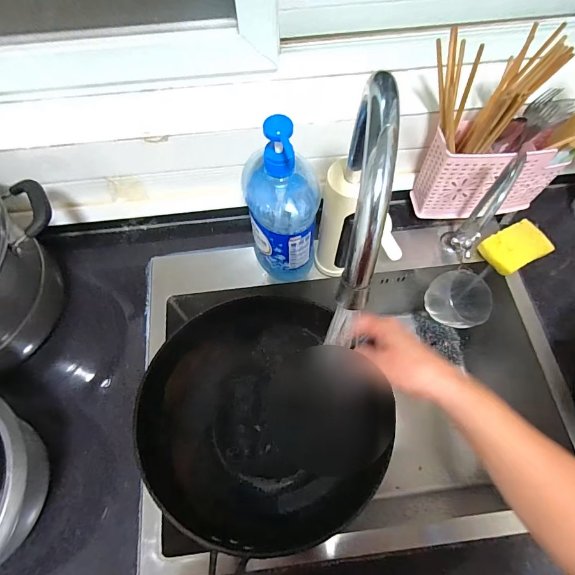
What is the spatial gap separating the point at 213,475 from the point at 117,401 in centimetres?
17.2

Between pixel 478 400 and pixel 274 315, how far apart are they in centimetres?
33.7

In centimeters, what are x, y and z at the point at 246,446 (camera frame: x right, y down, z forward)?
(-6.0, 23.3, 53.3)

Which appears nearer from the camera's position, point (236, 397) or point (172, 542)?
point (172, 542)

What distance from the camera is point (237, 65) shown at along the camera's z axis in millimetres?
636

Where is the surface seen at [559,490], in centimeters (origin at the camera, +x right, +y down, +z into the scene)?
(20.8, 15.5, 27.9)

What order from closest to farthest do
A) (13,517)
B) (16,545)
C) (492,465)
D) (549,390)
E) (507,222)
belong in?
(492,465) < (13,517) < (16,545) < (549,390) < (507,222)

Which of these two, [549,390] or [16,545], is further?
[549,390]

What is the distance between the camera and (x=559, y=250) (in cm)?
67.0

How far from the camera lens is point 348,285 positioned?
27.5cm

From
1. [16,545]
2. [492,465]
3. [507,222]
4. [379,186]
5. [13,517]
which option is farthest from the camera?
[507,222]

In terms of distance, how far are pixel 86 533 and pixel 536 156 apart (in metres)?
0.78

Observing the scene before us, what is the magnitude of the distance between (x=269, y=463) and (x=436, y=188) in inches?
18.54

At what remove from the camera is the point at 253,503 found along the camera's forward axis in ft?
1.58

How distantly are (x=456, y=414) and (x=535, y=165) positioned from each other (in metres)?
0.38

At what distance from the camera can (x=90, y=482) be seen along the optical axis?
484 mm

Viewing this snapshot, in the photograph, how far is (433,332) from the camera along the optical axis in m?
0.72

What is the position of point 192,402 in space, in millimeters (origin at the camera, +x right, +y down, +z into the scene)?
(-137, 166, 527)

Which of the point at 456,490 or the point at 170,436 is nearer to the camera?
the point at 170,436

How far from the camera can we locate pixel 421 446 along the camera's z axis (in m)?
0.67

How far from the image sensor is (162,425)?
49.2 cm

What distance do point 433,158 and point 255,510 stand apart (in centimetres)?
54.2

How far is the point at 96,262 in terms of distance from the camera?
0.60 meters
